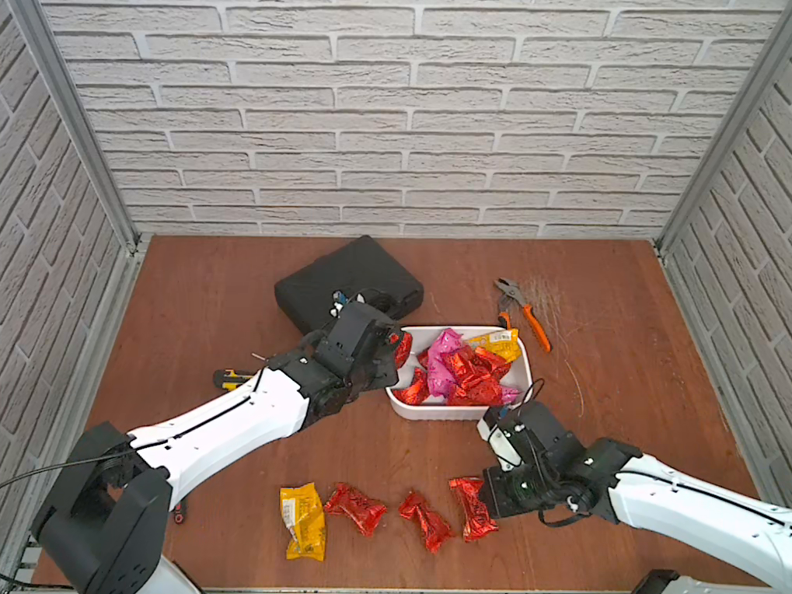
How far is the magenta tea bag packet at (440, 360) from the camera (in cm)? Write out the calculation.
Real size ≈ 11.4 cm
Edge pixels: (432, 391), (449, 328)
Apparent size = √((449 − 432)² + (391 − 328)²) = 65 px
Focal length ≈ 560 px
Distance from the camera = focal length × real size ÷ apparent size = 560 × 11.4 ÷ 65 = 98.2 cm
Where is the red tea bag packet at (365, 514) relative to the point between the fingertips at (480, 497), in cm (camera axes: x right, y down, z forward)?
-17.3, 1.7, -2.3
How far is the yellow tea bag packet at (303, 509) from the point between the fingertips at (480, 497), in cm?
26.6
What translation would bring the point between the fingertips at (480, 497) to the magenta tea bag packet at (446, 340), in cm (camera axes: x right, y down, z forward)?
-3.4, -22.5, 13.1
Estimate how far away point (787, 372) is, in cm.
91.1
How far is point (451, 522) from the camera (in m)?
0.859
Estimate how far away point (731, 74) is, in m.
0.973
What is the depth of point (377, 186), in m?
1.168
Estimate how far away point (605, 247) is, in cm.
123.8
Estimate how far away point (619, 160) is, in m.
1.119
